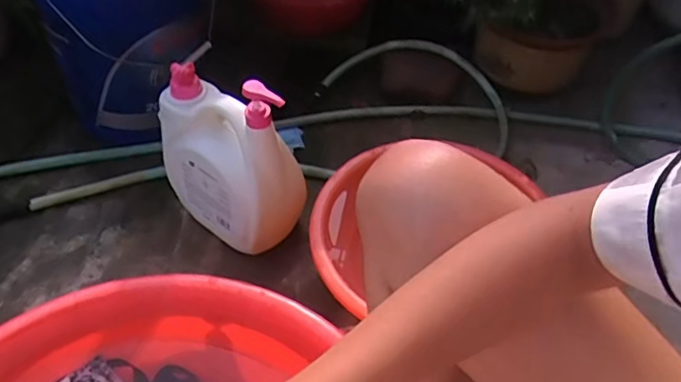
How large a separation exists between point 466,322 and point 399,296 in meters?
0.039

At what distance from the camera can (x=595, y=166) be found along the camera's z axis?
0.970 metres

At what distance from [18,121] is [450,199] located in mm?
1037

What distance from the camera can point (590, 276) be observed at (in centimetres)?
31.8

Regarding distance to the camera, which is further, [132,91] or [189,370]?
[132,91]

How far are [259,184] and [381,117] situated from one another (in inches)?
15.22

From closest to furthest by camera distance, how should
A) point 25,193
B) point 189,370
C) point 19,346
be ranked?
point 19,346
point 189,370
point 25,193

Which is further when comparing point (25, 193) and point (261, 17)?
point (261, 17)

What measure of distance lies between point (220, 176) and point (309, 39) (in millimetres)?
538

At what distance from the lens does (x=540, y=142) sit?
1.029 m

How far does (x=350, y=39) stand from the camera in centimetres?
121.4

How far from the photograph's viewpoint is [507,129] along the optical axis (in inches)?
41.58

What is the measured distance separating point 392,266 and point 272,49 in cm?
99.8

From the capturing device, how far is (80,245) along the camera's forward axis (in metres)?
0.923

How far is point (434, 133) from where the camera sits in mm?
1071

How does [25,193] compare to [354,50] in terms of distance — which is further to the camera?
[354,50]

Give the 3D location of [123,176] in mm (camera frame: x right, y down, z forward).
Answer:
(-400, -27, 999)

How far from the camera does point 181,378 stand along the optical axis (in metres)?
0.712

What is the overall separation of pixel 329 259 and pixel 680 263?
0.535m

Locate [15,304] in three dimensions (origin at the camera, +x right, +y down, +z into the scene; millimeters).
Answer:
(-506, 177, 843)

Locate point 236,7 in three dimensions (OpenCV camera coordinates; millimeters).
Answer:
(-234, -416, 1223)

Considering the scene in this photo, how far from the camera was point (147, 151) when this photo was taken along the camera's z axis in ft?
3.332

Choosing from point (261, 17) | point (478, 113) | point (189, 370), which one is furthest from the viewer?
point (261, 17)
